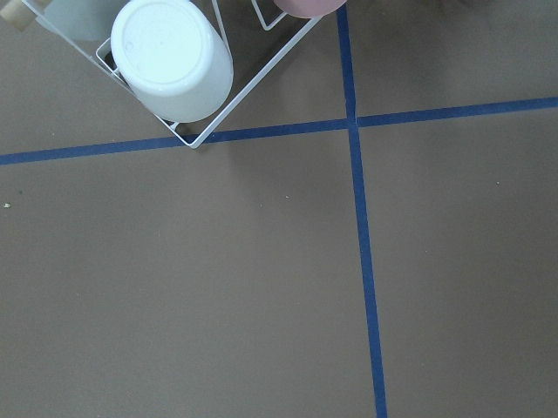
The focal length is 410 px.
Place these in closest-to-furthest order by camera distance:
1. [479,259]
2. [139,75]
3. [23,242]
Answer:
[139,75]
[479,259]
[23,242]

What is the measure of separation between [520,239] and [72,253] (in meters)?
0.419

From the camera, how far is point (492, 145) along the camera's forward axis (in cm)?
37.1

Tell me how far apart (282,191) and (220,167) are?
64 millimetres

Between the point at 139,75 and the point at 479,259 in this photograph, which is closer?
the point at 139,75

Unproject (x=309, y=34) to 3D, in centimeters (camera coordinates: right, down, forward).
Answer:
(2.8, -16.8, 38.5)

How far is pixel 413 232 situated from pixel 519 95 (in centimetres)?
15.9

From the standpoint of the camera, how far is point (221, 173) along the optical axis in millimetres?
386

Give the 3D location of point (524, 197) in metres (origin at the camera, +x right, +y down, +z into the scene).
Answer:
(0.223, -0.013, 0.368)

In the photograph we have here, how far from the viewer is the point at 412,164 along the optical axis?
0.375 meters

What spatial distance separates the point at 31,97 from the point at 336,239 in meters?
0.330

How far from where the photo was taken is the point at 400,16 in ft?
1.247

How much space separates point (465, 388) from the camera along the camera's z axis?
0.366m

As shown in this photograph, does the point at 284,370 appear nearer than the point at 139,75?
No

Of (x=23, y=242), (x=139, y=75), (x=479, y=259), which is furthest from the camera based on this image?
(x=23, y=242)

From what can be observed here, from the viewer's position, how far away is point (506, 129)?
37.1cm

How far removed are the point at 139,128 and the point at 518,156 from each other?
0.355 m

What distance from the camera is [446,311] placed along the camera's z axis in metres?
0.369

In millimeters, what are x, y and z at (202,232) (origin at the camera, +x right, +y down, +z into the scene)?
(-73, 20, 385)

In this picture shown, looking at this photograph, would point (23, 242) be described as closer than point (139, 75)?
No

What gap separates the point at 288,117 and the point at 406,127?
111 mm

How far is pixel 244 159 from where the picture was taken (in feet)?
1.263

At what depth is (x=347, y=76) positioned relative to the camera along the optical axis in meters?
0.382
